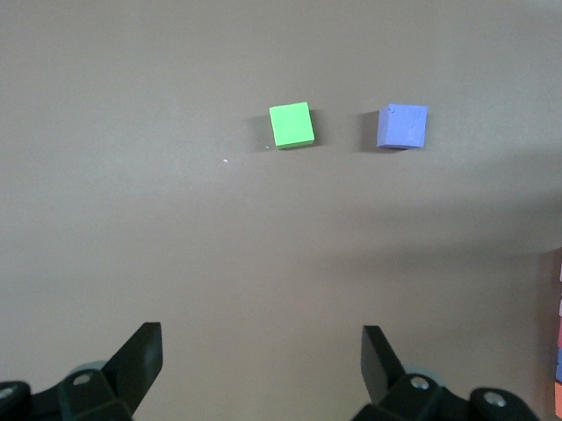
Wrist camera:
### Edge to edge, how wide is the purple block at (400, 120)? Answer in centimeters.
7.0cm

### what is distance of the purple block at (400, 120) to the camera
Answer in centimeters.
52.9cm

